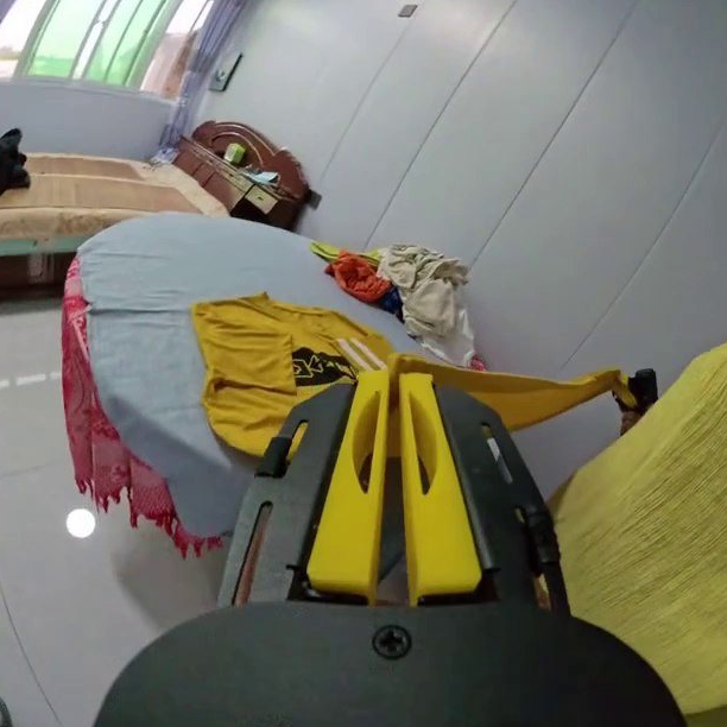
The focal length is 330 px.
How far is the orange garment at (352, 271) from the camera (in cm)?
139.2
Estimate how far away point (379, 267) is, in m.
1.441
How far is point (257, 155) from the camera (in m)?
2.305
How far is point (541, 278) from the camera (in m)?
1.464
